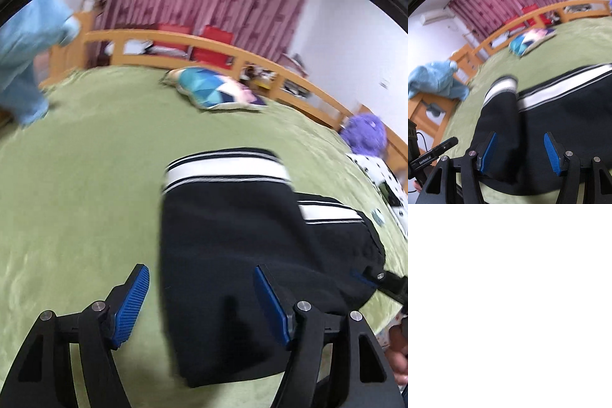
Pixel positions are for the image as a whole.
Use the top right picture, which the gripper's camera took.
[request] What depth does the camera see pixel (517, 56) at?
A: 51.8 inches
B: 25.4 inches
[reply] B: 25.4 inches
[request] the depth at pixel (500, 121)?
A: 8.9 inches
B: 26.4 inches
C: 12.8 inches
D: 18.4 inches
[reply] A: 8.9 inches
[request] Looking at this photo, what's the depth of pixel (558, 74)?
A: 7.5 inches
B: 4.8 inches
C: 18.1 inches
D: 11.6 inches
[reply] D: 11.6 inches
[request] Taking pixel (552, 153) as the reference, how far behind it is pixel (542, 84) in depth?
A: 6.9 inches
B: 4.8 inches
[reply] A: 6.9 inches
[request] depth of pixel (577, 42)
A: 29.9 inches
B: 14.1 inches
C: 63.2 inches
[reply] B: 14.1 inches
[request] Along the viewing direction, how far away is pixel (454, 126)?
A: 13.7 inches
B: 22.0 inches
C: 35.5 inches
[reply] B: 22.0 inches
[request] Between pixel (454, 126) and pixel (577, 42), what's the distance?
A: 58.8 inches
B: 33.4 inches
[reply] B: 33.4 inches
